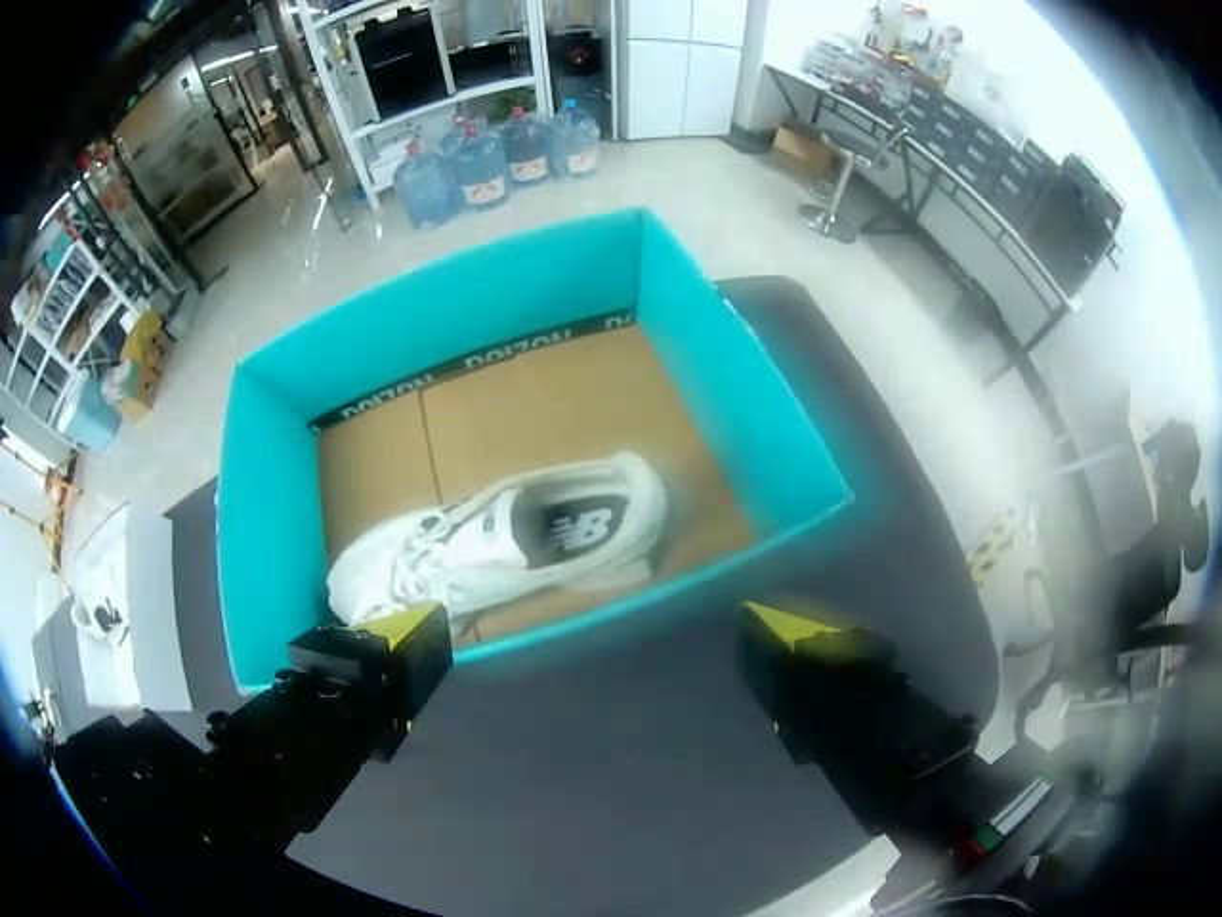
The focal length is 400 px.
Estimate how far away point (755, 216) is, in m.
1.72
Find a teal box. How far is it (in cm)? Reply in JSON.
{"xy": [510, 287], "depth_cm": 33.1}
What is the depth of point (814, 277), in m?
1.55
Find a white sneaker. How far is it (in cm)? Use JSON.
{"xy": [579, 526], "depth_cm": 29.7}
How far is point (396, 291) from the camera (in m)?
0.28
